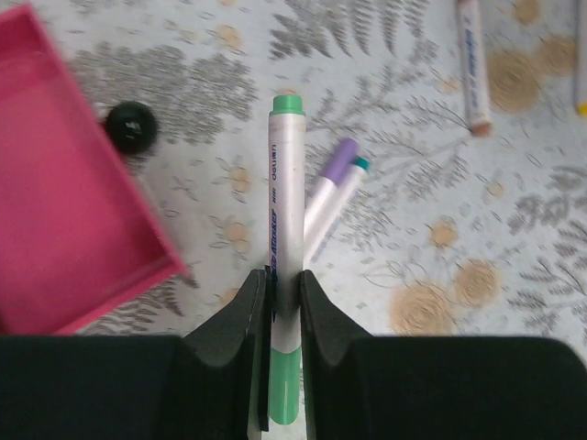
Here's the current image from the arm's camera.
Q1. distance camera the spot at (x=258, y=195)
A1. 0.250 meters

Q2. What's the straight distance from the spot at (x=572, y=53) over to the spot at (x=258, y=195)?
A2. 0.244 meters

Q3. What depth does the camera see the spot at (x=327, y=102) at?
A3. 0.261 meters

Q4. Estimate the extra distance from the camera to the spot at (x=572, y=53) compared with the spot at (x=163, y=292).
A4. 0.039 meters

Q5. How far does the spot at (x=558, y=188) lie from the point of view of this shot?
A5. 0.265 meters

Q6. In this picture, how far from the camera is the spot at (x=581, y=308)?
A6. 0.256 meters

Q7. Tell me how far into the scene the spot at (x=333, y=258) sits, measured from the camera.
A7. 0.248 meters

